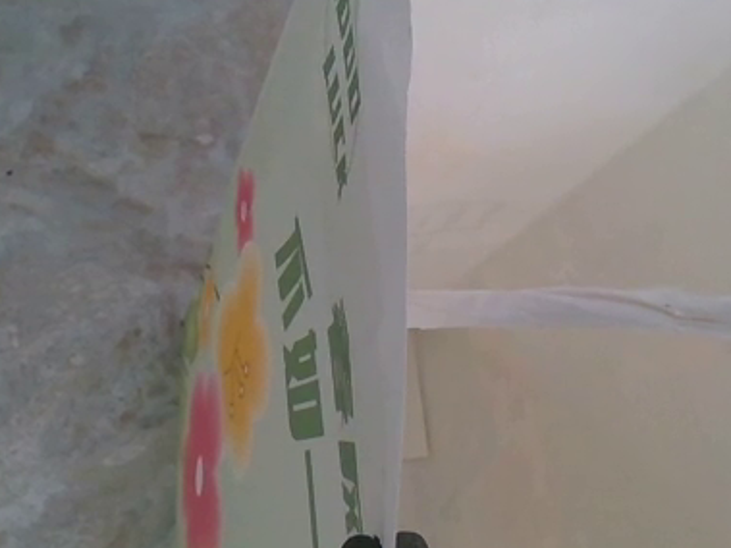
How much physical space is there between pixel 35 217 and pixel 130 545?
0.478 ft

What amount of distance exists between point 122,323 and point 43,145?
90 mm

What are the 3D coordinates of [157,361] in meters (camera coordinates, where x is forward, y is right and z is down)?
(0.327, -0.090, 0.038)

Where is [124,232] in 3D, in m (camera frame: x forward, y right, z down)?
(0.342, -0.108, -0.018)

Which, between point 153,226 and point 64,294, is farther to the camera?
point 153,226

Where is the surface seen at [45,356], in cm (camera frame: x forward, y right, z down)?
(31.2, -13.3, 3.4)

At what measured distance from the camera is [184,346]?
1.050 ft

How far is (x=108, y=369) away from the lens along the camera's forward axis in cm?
31.9

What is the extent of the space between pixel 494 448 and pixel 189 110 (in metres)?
0.216

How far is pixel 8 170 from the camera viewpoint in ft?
1.096

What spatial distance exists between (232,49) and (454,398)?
0.212 metres

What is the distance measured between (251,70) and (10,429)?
208 mm

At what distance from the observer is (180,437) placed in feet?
1.015

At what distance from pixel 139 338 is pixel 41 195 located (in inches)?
3.03

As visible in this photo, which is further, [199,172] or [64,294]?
[199,172]

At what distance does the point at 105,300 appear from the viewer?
1.078ft

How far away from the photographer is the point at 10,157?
0.336 metres

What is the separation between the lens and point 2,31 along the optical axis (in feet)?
1.166

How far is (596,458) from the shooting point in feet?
0.807

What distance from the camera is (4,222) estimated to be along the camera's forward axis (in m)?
0.326
